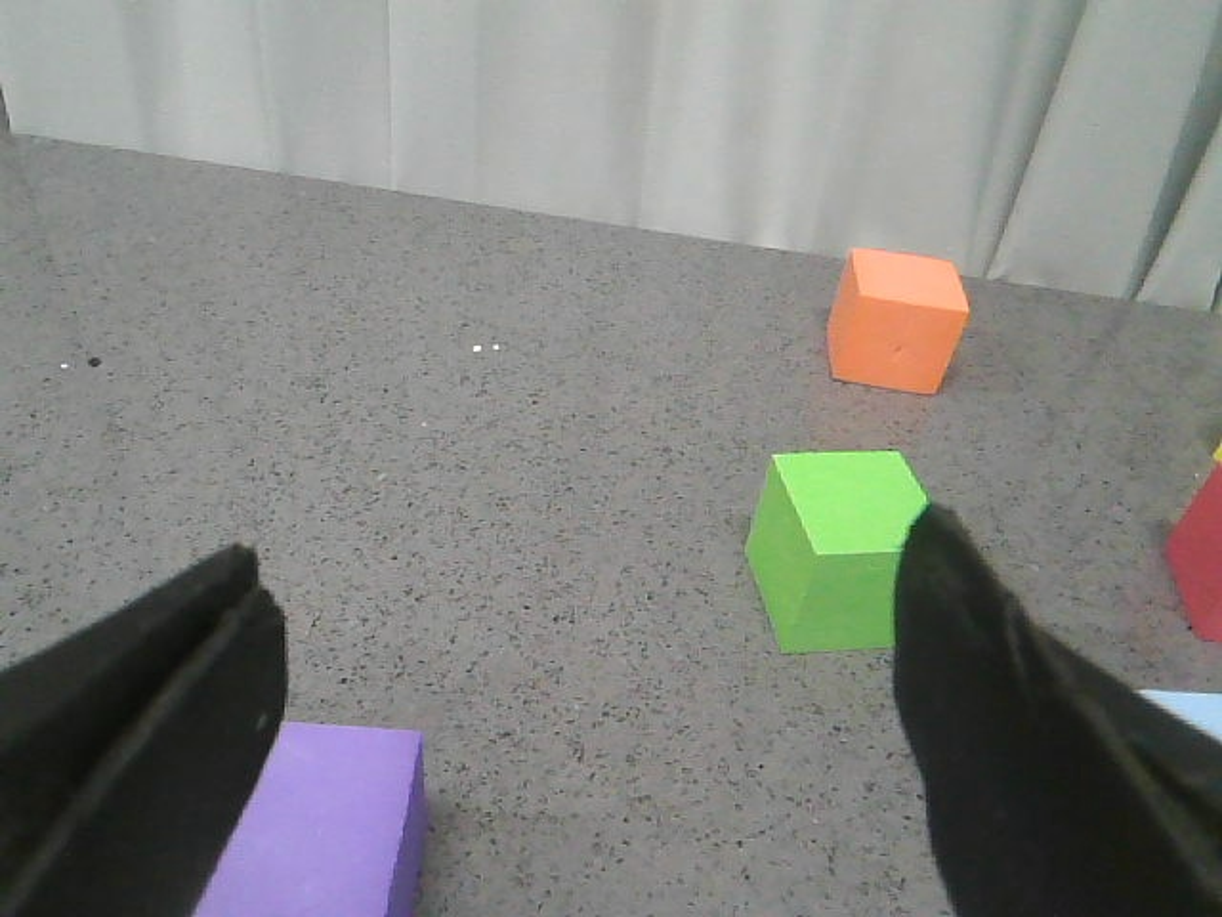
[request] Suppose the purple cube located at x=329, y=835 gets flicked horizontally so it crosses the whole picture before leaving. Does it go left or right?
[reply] Right.
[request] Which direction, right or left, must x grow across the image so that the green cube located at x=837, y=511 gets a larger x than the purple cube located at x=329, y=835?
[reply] Right.
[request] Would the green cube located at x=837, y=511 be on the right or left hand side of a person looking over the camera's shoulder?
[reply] Right.
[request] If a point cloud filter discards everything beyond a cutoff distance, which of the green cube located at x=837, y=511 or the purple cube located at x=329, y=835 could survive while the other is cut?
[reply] The purple cube.
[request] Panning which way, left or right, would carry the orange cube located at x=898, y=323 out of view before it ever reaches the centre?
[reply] Left.
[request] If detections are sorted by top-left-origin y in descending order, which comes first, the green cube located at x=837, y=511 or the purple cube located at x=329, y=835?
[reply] The purple cube.
